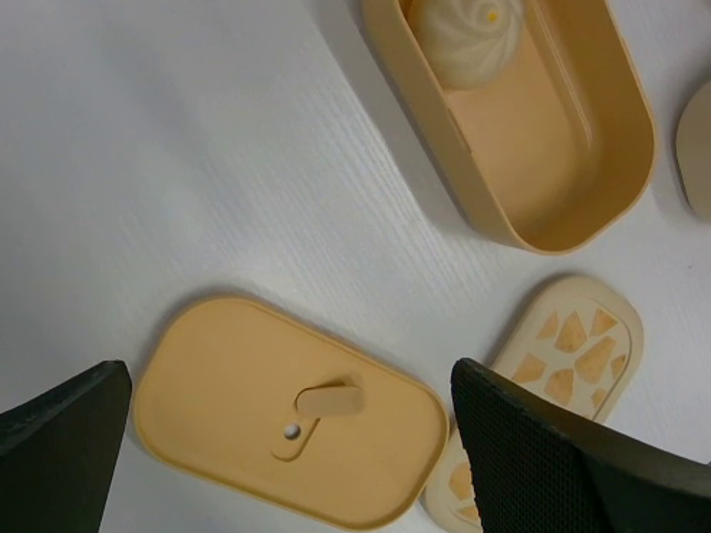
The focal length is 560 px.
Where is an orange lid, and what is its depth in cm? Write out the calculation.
Position in the image: (253, 402)
Edge pixels: (253, 494), (329, 338)
Apparent size = sqrt((329 - 253)**2 + (494 - 338)**2) = 174 px
True size ~ 10.1 cm
Distance from the camera = focal length * true size / apparent size = 560 * 10.1 / 174 = 32.5 cm
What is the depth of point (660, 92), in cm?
34.4
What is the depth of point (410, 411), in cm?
33.9
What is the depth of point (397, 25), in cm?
25.8
